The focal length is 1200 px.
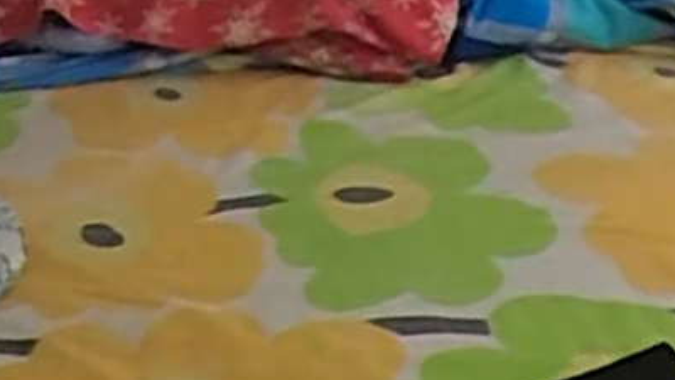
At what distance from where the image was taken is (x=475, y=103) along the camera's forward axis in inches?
56.21

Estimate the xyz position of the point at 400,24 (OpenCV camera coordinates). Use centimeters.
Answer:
(7.9, -20.7, 150.4)

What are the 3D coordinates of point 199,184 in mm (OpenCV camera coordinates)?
(-146, -5, 1272)

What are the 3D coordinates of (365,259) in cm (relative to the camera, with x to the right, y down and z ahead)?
(2.5, 6.4, 111.0)

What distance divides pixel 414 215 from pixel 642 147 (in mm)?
285

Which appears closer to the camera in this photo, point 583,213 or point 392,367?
point 392,367

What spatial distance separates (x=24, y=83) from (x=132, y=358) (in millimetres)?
641

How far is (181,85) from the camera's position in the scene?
1.502 metres

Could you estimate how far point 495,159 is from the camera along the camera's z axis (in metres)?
1.287

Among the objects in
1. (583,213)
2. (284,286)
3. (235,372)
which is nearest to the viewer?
(235,372)

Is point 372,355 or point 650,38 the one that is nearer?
point 372,355

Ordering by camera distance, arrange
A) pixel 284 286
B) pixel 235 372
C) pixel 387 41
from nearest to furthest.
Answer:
pixel 235 372, pixel 284 286, pixel 387 41

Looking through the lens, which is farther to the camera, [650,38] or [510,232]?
[650,38]

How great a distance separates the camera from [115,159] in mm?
1280

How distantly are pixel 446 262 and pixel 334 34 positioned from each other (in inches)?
19.35

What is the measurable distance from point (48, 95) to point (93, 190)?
0.280 m

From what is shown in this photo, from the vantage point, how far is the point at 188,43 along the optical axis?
1.508m

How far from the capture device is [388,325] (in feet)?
3.340

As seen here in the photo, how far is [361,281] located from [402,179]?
8.62 inches

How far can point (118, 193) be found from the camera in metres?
1.227

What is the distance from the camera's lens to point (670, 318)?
3.373ft

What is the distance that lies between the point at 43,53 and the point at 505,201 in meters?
0.649

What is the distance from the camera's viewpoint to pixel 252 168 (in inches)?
51.52
